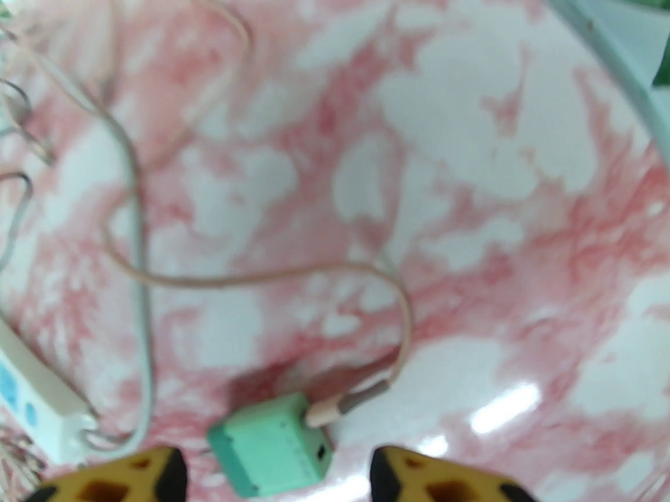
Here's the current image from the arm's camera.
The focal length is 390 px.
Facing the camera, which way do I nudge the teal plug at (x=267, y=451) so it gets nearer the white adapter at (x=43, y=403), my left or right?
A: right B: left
A
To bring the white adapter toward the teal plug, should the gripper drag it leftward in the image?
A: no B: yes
A
